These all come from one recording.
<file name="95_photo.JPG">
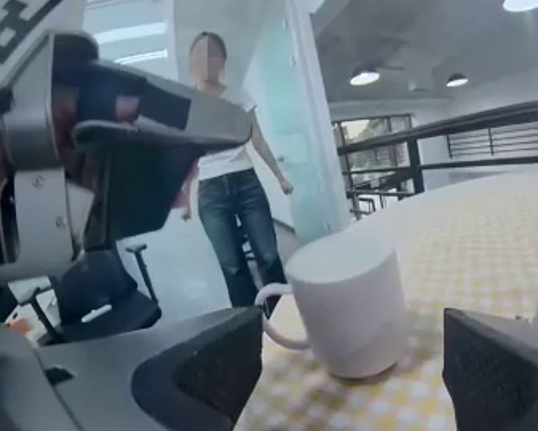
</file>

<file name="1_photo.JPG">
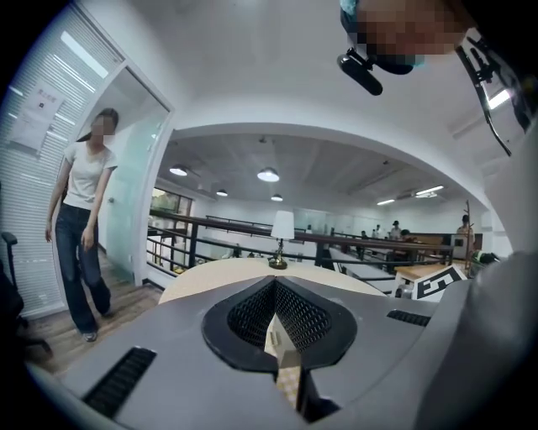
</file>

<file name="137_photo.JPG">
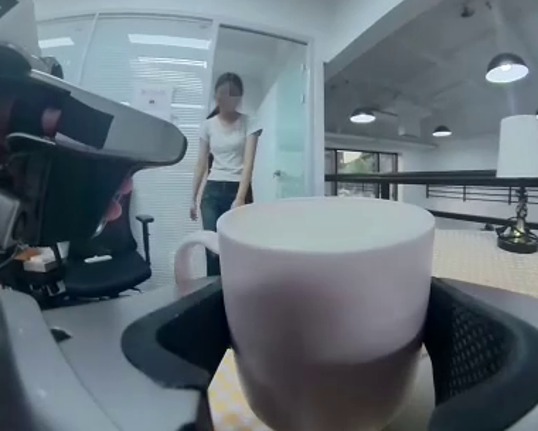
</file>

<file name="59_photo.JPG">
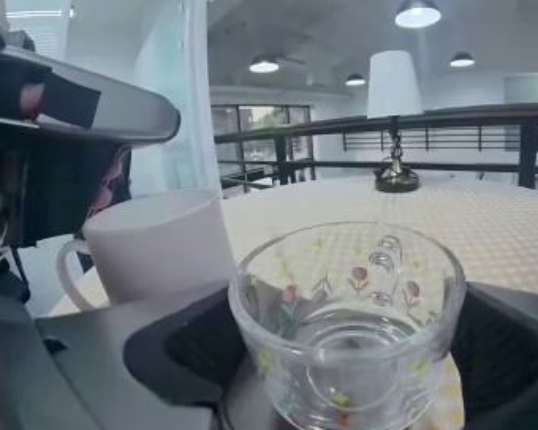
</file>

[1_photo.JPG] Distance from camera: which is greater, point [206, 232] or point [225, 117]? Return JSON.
{"estimate": "point [206, 232]"}
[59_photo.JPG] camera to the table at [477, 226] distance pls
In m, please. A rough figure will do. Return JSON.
{"estimate_m": 0.3}
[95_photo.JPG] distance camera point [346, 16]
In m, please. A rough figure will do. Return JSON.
{"estimate_m": 2.9}
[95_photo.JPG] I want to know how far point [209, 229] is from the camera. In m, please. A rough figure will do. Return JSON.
{"estimate_m": 1.3}
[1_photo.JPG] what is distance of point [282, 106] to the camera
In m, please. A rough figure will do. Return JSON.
{"estimate_m": 1.2}
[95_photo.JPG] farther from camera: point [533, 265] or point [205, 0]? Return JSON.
{"estimate": "point [205, 0]"}
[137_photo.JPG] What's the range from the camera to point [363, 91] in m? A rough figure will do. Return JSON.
{"estimate_m": 3.9}
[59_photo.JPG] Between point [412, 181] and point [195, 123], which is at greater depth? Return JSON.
{"estimate": "point [195, 123]"}
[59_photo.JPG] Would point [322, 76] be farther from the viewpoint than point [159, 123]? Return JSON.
{"estimate": true}
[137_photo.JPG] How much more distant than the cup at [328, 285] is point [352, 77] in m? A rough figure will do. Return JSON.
{"estimate_m": 3.4}
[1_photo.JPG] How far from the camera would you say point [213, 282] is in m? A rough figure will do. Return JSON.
{"estimate_m": 0.5}
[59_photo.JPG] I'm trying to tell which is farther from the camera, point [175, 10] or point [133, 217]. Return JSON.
{"estimate": "point [175, 10]"}
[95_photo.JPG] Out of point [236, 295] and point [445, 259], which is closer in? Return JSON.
{"estimate": "point [445, 259]"}
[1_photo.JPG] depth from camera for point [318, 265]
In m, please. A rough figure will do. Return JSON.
{"estimate_m": 1.1}
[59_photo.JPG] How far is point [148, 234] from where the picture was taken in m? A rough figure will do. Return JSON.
{"estimate_m": 0.1}
